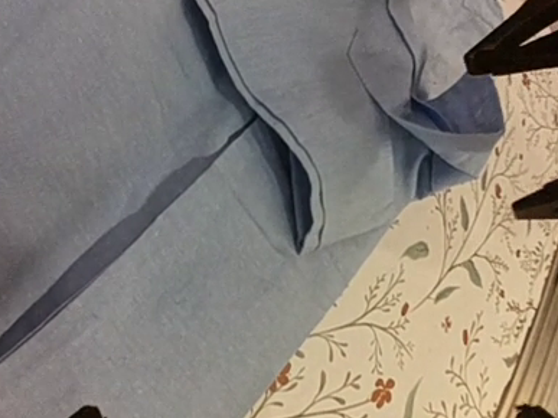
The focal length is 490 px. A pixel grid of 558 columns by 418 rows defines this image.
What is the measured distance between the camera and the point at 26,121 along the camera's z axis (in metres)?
0.15

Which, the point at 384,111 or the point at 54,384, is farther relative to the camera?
the point at 384,111

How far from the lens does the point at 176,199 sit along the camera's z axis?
7.03 inches

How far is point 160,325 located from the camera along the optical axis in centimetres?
17.2

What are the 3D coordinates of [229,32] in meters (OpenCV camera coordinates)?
(-0.020, -0.070, 0.186)

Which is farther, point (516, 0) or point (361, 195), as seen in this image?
point (516, 0)

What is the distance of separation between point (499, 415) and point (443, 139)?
23.4cm

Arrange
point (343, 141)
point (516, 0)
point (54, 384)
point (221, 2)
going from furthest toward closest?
point (516, 0)
point (343, 141)
point (221, 2)
point (54, 384)

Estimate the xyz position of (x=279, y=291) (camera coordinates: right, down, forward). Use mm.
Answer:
(0, 35, 206)

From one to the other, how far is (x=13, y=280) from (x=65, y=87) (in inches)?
2.66

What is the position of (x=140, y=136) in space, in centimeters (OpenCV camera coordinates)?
(-5.1, -2.6, 17.4)

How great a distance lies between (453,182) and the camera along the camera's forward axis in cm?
25.0

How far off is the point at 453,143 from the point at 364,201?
0.169 feet

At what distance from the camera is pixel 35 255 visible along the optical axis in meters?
0.15

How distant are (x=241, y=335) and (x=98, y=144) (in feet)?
0.30

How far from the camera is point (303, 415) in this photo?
0.21m

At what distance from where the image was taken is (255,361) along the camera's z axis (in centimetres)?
19.8

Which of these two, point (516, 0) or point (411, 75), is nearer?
point (411, 75)

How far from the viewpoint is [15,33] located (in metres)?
0.15

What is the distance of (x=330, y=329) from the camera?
23.1cm

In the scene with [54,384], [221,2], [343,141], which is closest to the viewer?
[54,384]

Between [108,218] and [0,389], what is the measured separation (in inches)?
2.74

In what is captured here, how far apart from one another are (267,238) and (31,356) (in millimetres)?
105
